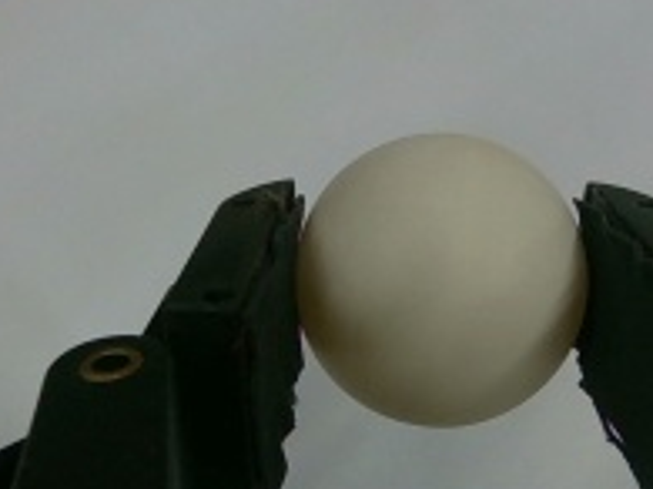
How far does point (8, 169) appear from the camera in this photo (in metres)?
0.29

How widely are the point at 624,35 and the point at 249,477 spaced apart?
0.26 meters

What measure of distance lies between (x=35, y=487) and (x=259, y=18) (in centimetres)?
27.5

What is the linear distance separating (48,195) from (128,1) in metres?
0.10

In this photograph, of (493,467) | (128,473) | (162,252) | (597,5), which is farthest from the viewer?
(597,5)

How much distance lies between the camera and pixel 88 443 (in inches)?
2.47

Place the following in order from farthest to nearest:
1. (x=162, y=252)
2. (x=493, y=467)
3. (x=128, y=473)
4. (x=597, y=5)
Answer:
1. (x=597, y=5)
2. (x=162, y=252)
3. (x=493, y=467)
4. (x=128, y=473)

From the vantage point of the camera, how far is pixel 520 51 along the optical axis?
28.4 centimetres

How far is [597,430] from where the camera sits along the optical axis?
21.8cm

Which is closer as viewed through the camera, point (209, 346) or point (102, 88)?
point (209, 346)

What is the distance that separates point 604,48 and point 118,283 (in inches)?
8.08

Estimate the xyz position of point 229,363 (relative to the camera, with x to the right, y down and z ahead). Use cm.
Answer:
(-1.0, 1.2, 7.6)

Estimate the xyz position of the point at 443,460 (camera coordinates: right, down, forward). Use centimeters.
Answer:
(3.6, 6.5, 22.0)

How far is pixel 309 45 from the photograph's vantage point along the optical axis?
11.72 inches

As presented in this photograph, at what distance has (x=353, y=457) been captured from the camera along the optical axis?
8.80 inches

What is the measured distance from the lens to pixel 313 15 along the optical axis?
0.30 metres

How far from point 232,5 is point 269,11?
0.055 feet

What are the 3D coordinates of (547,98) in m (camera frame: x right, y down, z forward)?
(0.085, -0.056, 0.273)

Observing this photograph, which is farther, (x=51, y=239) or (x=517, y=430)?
(x=51, y=239)

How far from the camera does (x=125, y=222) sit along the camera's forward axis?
0.887 ft

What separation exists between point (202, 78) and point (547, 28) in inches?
5.58

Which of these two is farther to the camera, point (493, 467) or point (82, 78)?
point (82, 78)

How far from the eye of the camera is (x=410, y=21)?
0.30 meters
